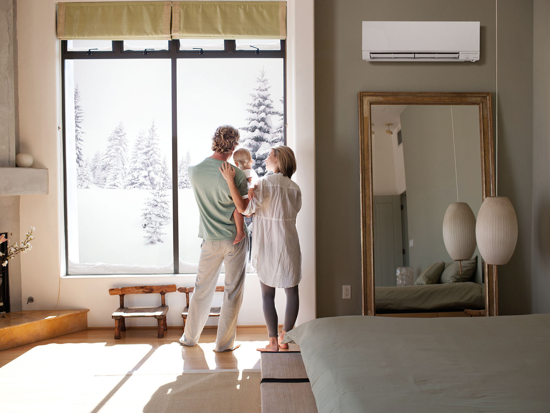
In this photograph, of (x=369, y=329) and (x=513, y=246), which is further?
(x=513, y=246)

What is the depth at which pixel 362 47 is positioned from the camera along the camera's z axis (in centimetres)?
338

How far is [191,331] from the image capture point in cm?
326

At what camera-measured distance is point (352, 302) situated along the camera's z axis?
3.44 m

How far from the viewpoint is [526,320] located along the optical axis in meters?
2.07

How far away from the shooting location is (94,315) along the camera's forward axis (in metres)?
3.71

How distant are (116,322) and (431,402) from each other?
2.79m

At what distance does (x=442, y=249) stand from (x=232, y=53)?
8.06 feet

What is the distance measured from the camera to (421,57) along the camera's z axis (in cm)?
336

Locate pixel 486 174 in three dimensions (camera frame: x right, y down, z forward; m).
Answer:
(1.68, -0.26, 3.36)

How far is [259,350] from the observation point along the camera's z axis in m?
3.10

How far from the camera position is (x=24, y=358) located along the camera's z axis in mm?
3020

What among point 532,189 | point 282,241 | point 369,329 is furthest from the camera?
point 532,189

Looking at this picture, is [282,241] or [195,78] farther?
[195,78]

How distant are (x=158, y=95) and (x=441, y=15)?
2.48m

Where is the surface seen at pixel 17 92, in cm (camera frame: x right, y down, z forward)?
(-222, -98, 363)

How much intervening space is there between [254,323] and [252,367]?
87 cm

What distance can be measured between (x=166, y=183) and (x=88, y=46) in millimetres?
1400

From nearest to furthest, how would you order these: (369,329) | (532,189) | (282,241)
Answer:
(369,329) < (282,241) < (532,189)

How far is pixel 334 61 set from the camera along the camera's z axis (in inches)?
134

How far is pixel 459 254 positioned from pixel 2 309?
3.78 m

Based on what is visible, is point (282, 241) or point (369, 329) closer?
point (369, 329)

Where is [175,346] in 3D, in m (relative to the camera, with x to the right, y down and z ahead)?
(-0.77, 1.08, 3.27)
